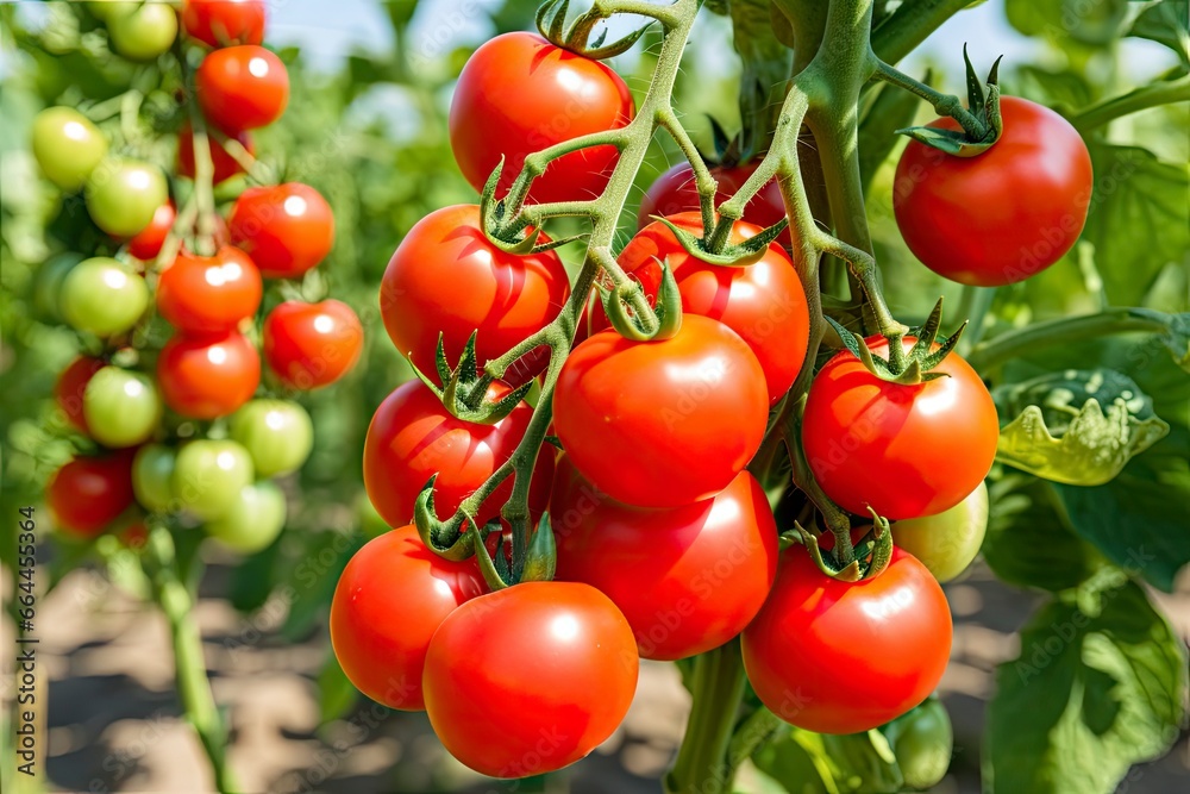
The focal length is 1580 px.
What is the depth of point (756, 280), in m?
0.460
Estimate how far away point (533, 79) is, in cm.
49.8
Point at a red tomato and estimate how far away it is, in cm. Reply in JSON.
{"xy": [669, 561], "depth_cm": 46.7}
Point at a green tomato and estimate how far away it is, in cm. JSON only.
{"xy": [946, 536], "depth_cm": 56.5}
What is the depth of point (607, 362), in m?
0.440
